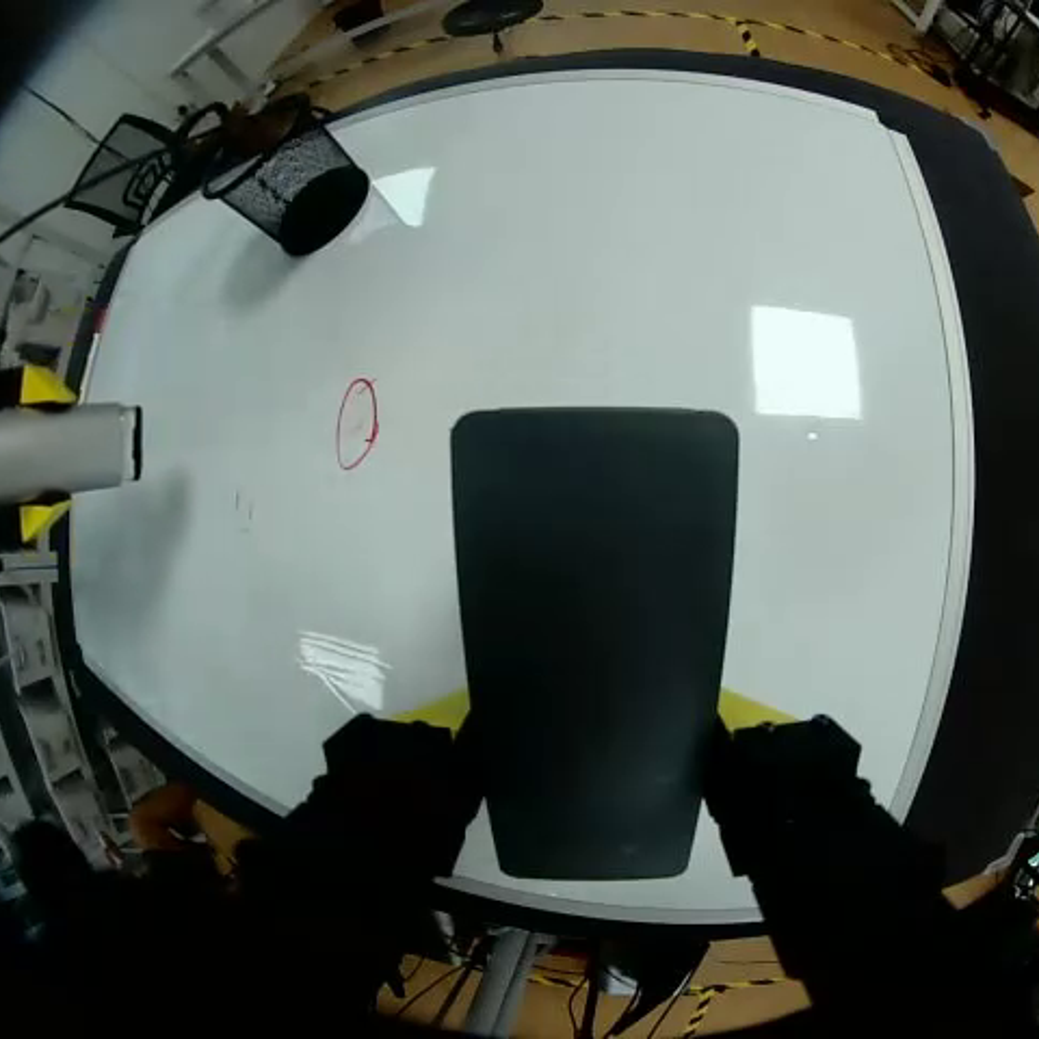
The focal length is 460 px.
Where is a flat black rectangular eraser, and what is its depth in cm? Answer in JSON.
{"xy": [596, 587], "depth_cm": 7.9}
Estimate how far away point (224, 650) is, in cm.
24.6
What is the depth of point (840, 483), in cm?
19.7
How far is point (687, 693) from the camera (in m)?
0.081
